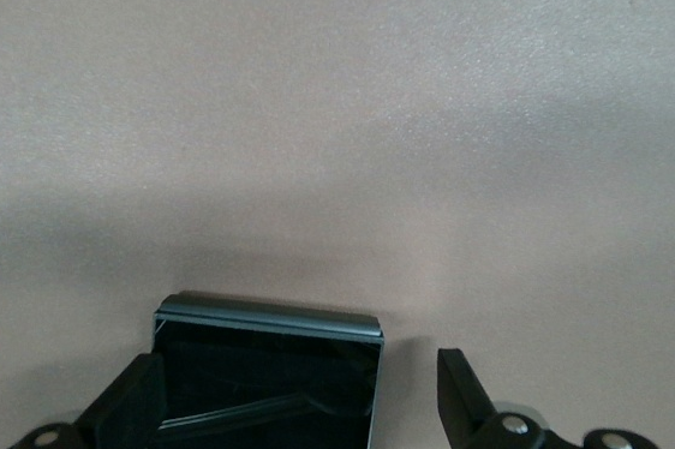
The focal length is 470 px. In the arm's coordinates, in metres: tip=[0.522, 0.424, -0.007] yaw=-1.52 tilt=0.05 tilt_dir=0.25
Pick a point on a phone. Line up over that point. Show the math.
Phone: at (267, 387)
Going straight down, the gripper lands at: (301, 359)
Gap right in the picture ≈ -0.009 m
Gap up in the picture ≈ 0.000 m
Picture right, in the arm's axes = (cos(yaw), sin(yaw)) = (cos(-1.52), sin(-1.52)) = (0.051, -0.999)
Picture up, in the arm's axes = (-sin(yaw), cos(yaw)) = (0.999, 0.051)
Move = gap right × picture right + gap up × picture up = -0.009 × (0.051, -0.999) + 0.000 × (0.999, 0.051) = (0.000, 0.009) m
Target = tip + move = (0.522, 0.424) + (0.000, 0.009) = (0.522, 0.433) m
Distance to move = √(0.000² + 0.009²) = 0.009 m
Lined up before moving (within 0.02 m)? 0.009 < 0.02, so yes
